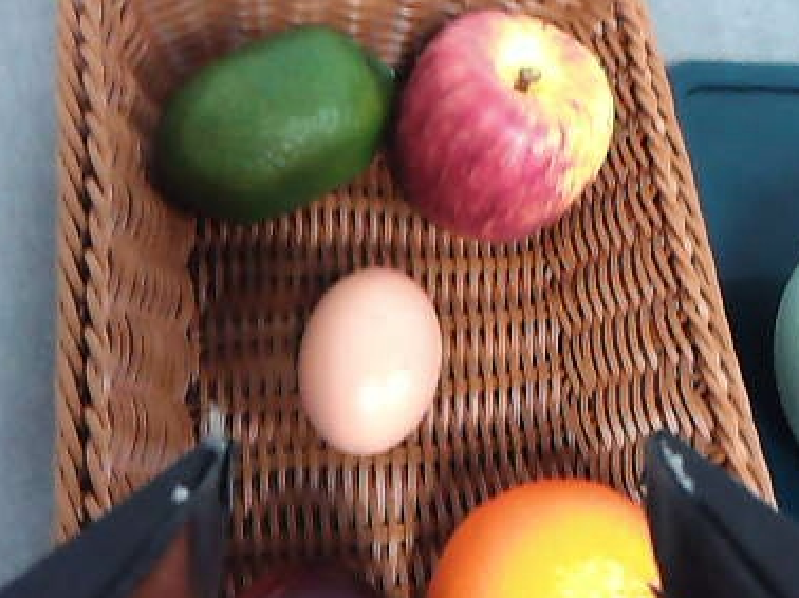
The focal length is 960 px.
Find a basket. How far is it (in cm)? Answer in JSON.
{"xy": [586, 339], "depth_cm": 33.6}
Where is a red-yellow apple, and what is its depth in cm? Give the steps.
Pixel: (508, 102)
Edge pixels: (452, 228), (553, 26)
Span in pixels = √((553 − 452)² + (228 − 26)²) = 226 px
Actual span ≈ 7.5 cm
Distance = focal length × actual span ÷ span in pixels = 960 × 7.5 ÷ 226 = 31.9 cm
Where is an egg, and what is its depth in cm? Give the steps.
Pixel: (370, 349)
Edge pixels: (369, 269), (369, 453)
Span in pixels = 453 − 269 = 184 px
Actual span ≈ 5.7 cm
Distance = focal length × actual span ÷ span in pixels = 960 × 5.7 ÷ 184 = 29.7 cm
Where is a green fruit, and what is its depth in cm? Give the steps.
Pixel: (282, 119)
Edge pixels: (162, 185), (383, 66)
Span in pixels = √((383 − 162)² + (185 − 66)²) = 251 px
Actual span ≈ 8.0 cm
Distance = focal length × actual span ÷ span in pixels = 960 × 8.0 ÷ 251 = 30.6 cm
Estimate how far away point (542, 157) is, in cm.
29.4
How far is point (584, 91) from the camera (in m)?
0.30
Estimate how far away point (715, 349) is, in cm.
30.1
